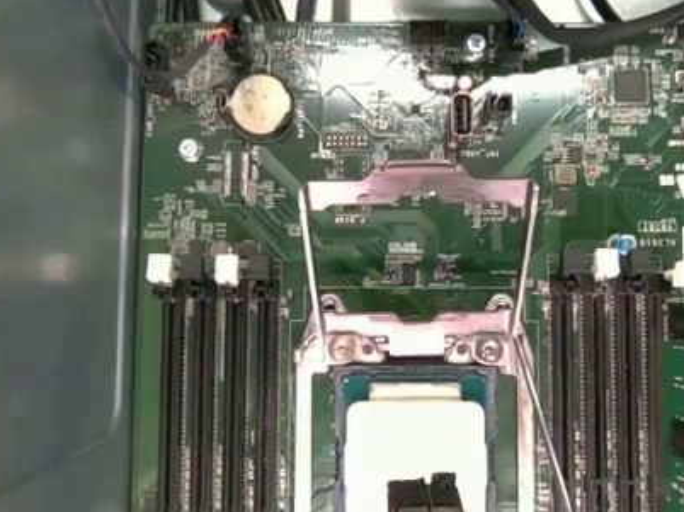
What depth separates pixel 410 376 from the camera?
0.212 metres

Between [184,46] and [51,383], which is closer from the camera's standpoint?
[51,383]

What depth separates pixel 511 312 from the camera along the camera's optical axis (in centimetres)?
21.2

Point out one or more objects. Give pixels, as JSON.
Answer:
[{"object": "cpu cover", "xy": [421, 176]}]

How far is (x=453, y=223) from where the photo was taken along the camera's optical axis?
0.717 ft

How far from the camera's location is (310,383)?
217mm

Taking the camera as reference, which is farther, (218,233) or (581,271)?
(218,233)

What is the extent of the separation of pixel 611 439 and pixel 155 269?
0.493 feet

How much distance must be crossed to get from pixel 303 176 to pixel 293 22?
5.3cm

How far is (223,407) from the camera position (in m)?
0.219

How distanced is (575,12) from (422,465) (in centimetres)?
16.3

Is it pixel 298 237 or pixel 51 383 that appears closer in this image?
pixel 51 383

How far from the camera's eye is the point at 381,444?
20.9cm

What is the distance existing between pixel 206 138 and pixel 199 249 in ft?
0.121

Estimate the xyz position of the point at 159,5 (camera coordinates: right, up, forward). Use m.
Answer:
(-0.065, 0.089, 0.241)

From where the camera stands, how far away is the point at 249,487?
0.219 m

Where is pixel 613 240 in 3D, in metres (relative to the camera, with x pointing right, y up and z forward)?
(0.088, 0.005, 0.214)

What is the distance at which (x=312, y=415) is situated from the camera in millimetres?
217
